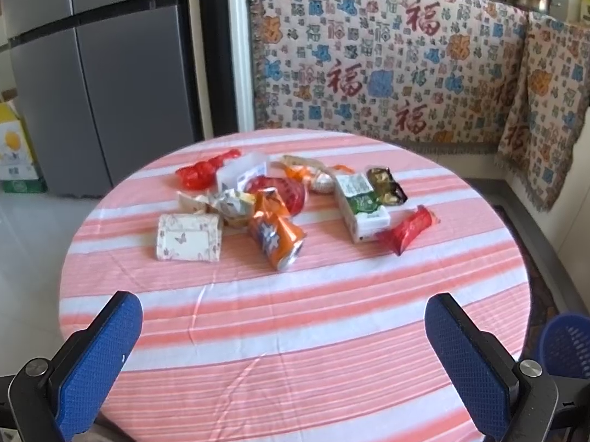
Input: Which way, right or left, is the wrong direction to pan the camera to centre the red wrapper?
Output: Left.
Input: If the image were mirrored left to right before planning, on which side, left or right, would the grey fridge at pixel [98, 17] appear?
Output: Right.
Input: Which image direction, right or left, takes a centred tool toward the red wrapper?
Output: Right.
